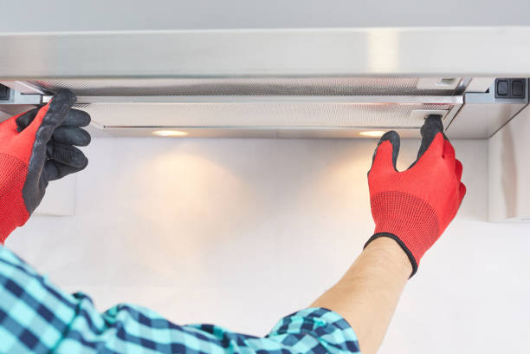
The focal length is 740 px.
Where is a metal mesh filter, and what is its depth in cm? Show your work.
Position in the image: (247, 88)
Edge pixels: (35, 84), (451, 91)
Apparent size = √((451 - 35)² + (91 - 84)²) = 416 px
Real size ≈ 50.5 cm
Distance from the camera = focal length × real size / apparent size = 740 × 50.5 / 416 = 89.8 cm
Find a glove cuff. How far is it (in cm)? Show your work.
Position in the image: (400, 245)
Edge pixels: (374, 233), (416, 263)
Apparent size = √((416 - 374)² + (263 - 233)²) = 52 px
Real size ≈ 6.1 cm
Distance from the camera = focal length × real size / apparent size = 740 × 6.1 / 52 = 86.8 cm
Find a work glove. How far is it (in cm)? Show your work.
Position in the image: (415, 191)
Edge pixels: (411, 276), (432, 114)
Apparent size = √((432 - 411)² + (276 - 114)²) = 163 px
Real size ≈ 20.2 cm
Distance from the camera = focal length × real size / apparent size = 740 × 20.2 / 163 = 91.7 cm
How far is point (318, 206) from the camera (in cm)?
116.3
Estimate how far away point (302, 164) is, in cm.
117.5
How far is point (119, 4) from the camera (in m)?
1.221
